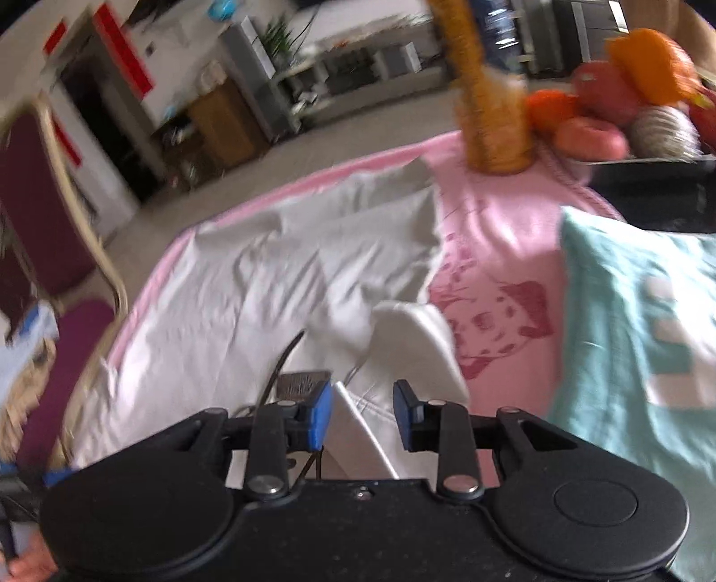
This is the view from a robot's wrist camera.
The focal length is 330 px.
Which lies at a shorter distance from the camera: the point at (149, 184) or the point at (582, 413)?
Pretty sure it's the point at (582, 413).
Locate a folded teal garment with one point. (Use "can't see it" if it's out of view.)
(636, 340)
